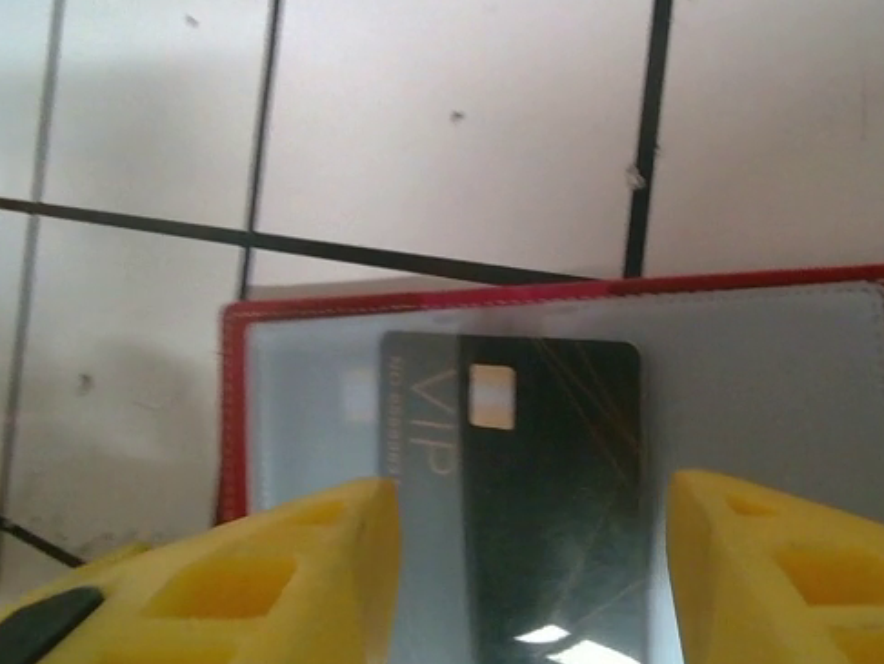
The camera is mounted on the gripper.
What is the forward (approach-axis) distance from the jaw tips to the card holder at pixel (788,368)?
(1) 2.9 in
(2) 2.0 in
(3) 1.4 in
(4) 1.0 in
4
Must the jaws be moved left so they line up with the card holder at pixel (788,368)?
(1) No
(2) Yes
1
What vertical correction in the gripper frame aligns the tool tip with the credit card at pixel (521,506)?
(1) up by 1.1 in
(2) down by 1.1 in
2
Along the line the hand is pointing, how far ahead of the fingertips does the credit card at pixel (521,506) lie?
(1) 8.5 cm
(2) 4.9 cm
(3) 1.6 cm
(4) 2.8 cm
4
